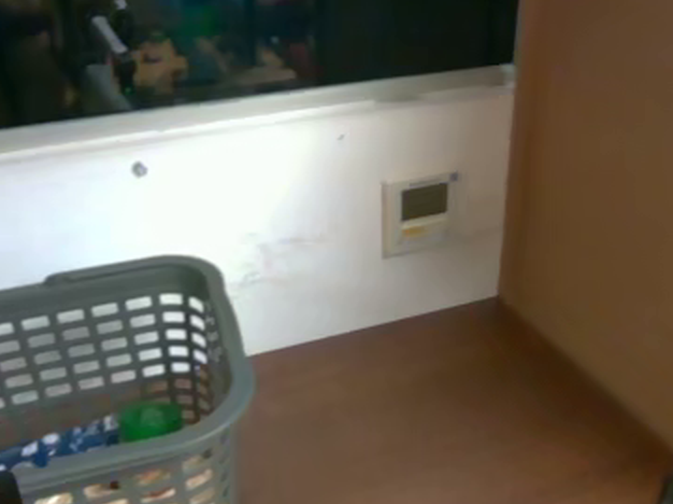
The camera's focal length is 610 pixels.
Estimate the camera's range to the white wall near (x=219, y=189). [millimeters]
Approximately 832 mm
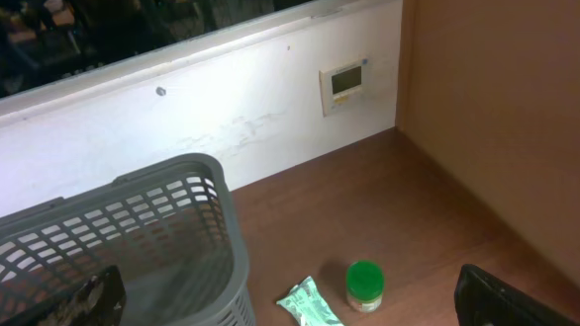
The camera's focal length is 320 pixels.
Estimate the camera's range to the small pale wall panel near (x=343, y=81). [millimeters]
Approximately 776 mm
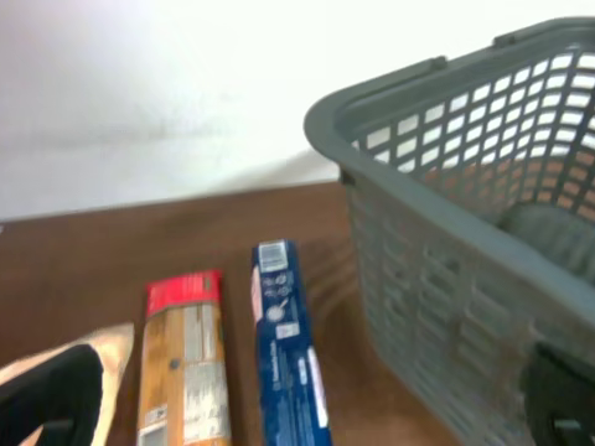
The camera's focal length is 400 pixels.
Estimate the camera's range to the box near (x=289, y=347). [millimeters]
Approximately 383 mm
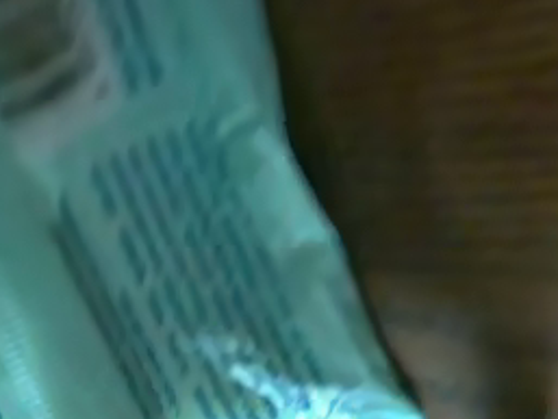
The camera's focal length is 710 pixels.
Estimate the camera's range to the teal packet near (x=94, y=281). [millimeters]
Approximately 76 mm
